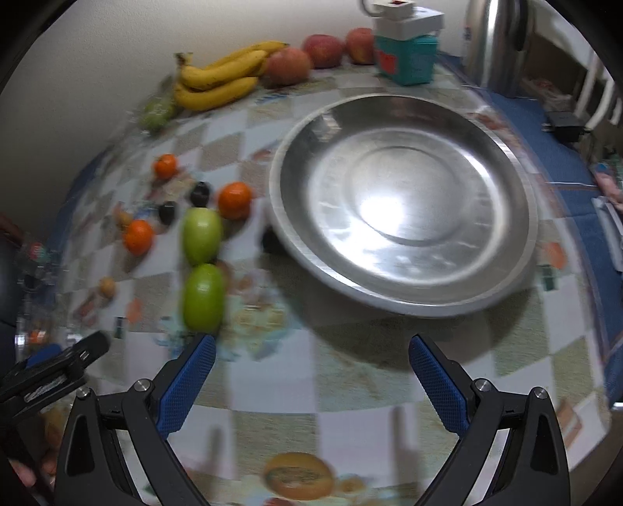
**Question:** Check: the surface at (257,213) nearer than 40 cm to camera?
**Answer:** Yes.

**Question:** Estimate how far from the lens the desk located at (273,389) is.
**Answer:** 15.1 cm.

**Question:** how far apart the empty steel plate located at (405,308) and the desk located at (273,389)
**Answer:** 10.5 cm.

**Question:** Could you estimate how far the empty steel plate located at (405,308) is from the camera?
**Answer:** 12.4 cm.

**Question:** what is distance of the surface at (472,345) to the camera
**Answer:** 13.4 cm.

**Question:** I'm trying to figure out if the surface at (142,226) or the surface at (320,357) is closer to the camera. Which?
**Answer:** The surface at (320,357).

